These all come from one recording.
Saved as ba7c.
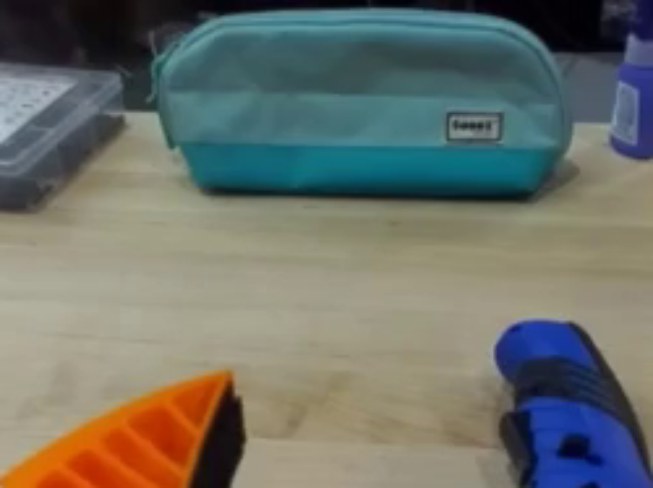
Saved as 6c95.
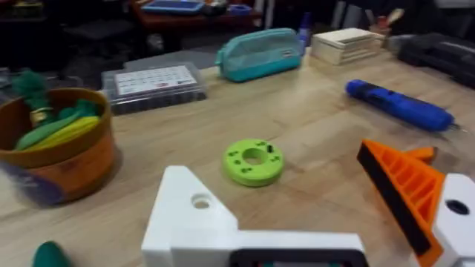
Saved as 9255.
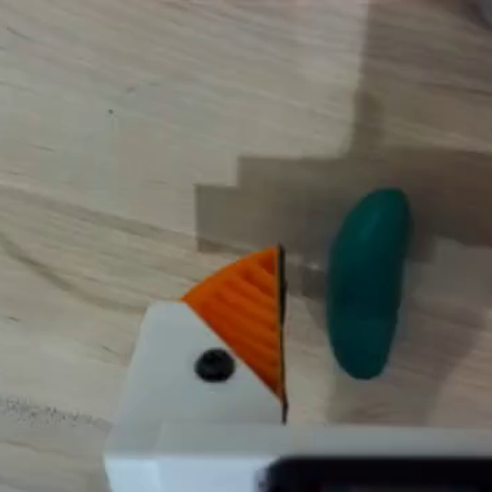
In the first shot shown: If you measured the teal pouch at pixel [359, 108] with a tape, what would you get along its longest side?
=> Approx. 241 millimetres
